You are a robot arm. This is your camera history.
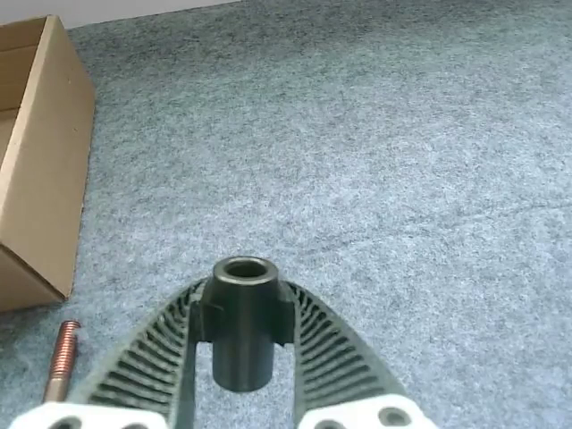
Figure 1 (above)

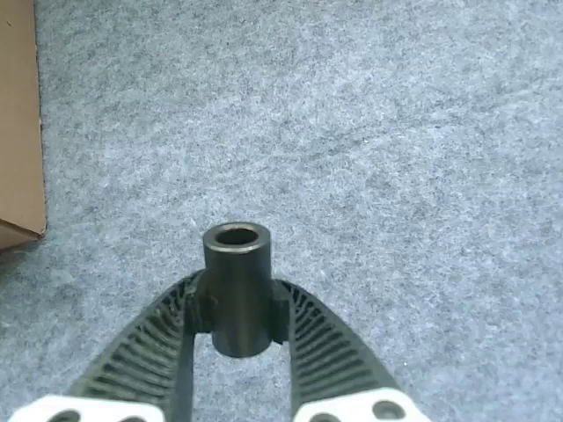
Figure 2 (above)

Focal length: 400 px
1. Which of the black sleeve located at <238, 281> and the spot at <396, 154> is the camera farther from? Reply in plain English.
The spot at <396, 154>, it's more distant.
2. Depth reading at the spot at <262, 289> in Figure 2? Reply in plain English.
It's 107 mm away.
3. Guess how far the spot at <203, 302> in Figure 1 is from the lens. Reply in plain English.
Maybe 115 mm.
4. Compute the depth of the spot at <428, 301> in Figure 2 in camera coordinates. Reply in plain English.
I'd say 160 mm.
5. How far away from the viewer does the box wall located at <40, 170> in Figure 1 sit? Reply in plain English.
That's 214 mm.
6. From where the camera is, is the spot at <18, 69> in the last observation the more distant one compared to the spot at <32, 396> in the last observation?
yep
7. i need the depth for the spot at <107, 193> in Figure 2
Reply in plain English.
Somewhere near 195 mm.
